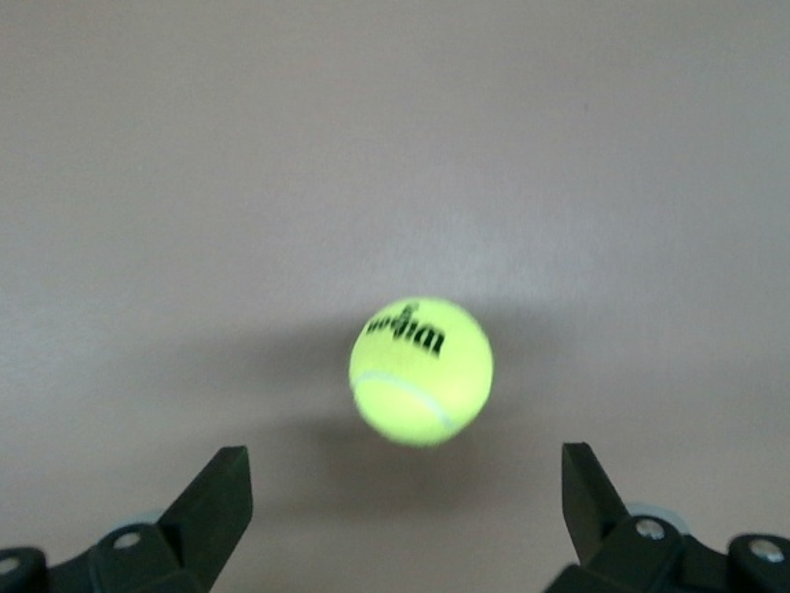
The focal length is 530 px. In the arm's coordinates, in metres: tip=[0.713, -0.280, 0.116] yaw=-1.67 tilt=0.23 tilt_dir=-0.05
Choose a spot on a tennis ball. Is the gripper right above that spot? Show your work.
Tennis ball: at (419, 368)
Going straight down, the gripper lands at: (419, 415)
Offset right in the image ≈ 0.000 m
Offset up in the image ≈ 0.022 m
Image right, in the arm's axes = (cos(yaw), sin(yaw)) = (cos(-1.67), sin(-1.67)) = (-0.099, -0.995)
Image up, in the arm's axes = (-sin(yaw), cos(yaw)) = (0.995, -0.099)
Move = offset right × image right + offset up × image up = 0.000 × (-0.099, -0.995) + 0.022 × (0.995, -0.099) = (0.022, -0.002) m
Target = tip + move = (0.713, -0.280) + (0.022, -0.002) = (0.735, -0.282) m
Distance to move = √(0.022² + (-0.002)²) = 0.022 m
Lined up (within 0.02 m)? 0.022 ≥ 0.02, so no
